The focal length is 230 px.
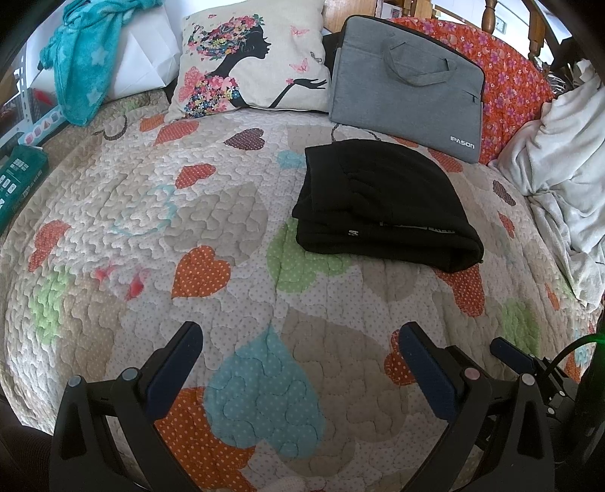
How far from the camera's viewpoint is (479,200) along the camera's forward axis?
0.327 metres

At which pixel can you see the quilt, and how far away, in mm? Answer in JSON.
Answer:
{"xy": [234, 265], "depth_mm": 203}

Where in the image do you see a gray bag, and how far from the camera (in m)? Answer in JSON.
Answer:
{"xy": [408, 87], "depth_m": 0.359}

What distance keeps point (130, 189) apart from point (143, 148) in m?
0.128

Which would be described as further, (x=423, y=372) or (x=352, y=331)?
(x=352, y=331)

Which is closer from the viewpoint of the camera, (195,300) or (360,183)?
(195,300)

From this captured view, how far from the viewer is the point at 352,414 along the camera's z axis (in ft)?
0.429

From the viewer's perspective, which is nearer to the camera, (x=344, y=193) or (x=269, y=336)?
(x=269, y=336)

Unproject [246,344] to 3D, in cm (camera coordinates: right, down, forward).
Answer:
(-4.0, 6.5, 15.7)

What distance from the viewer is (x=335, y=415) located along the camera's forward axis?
0.130 m

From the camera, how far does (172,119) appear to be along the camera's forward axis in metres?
0.384

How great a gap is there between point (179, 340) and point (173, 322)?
0.095 metres

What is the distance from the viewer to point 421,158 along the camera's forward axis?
0.859ft

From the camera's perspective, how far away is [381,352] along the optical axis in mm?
159

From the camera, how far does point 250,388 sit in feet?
0.453

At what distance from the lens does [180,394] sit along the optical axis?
12.6cm

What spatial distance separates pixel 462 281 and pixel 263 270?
8.30 inches

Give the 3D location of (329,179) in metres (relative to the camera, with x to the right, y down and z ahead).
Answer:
(0.028, -0.071, 0.213)

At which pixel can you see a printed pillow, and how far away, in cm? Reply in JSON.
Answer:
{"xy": [245, 64], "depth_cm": 33.9}

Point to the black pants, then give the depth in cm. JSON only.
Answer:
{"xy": [382, 208], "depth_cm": 18.6}

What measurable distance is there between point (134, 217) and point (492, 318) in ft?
1.410
